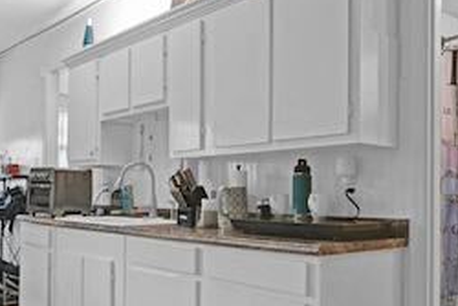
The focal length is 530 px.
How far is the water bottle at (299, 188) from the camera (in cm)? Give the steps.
Edges: (303, 158), (299, 218)
Actual size ≈ 28.9 cm
Size in the image = sqrt((303 - 299)^2 + (218 - 158)^2) = 60 px
Depth = focal length * actual size / size in the image = 530 * 28.9 / 60 = 255.3 cm
